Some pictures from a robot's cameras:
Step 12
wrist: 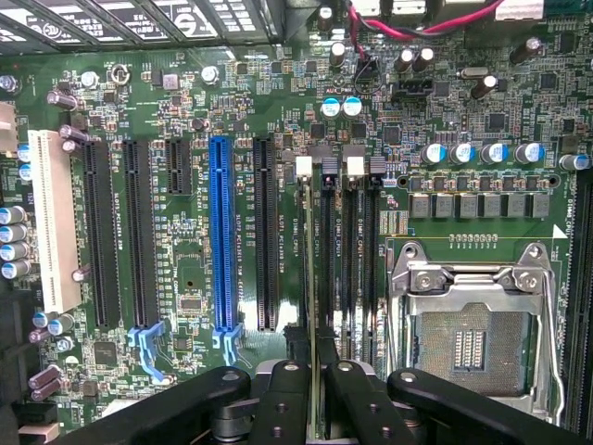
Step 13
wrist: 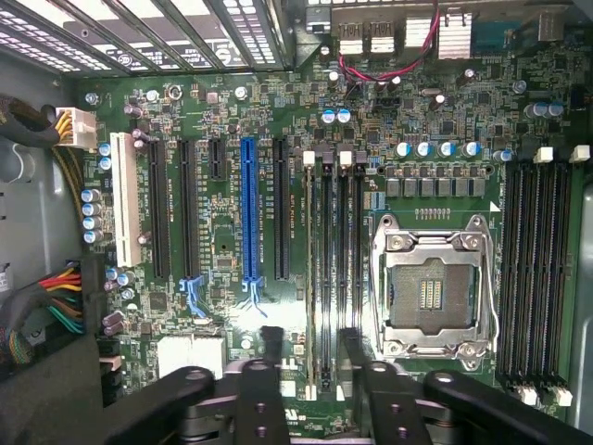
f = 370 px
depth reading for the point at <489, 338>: 9 inches
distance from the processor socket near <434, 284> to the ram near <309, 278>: 3 inches
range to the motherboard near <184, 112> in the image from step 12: 7 inches
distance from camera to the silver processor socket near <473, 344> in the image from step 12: 7 inches
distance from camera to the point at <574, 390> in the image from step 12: 7 inches
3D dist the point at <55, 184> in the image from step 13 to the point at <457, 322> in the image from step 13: 11 inches
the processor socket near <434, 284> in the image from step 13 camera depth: 9 inches
